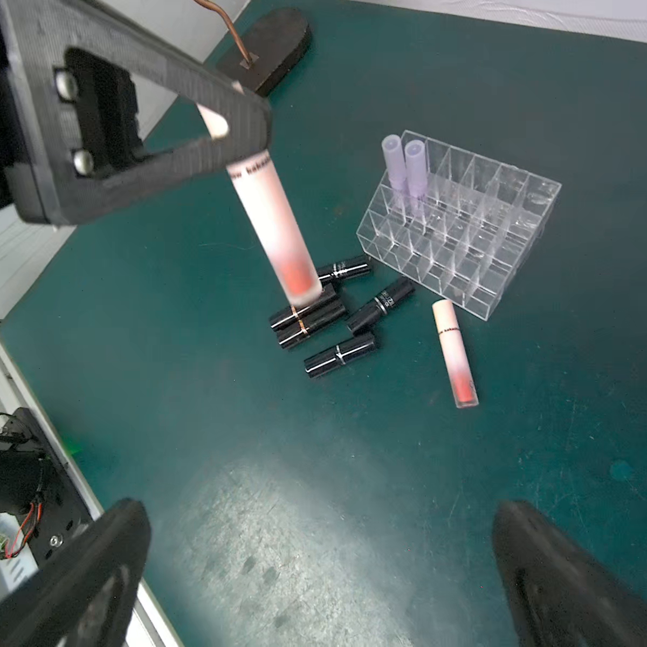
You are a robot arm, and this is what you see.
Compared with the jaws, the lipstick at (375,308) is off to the right.
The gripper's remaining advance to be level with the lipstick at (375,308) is 27.1 centimetres.
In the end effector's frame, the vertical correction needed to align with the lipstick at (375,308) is 7.1 centimetres down.
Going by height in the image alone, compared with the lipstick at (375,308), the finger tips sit lower.
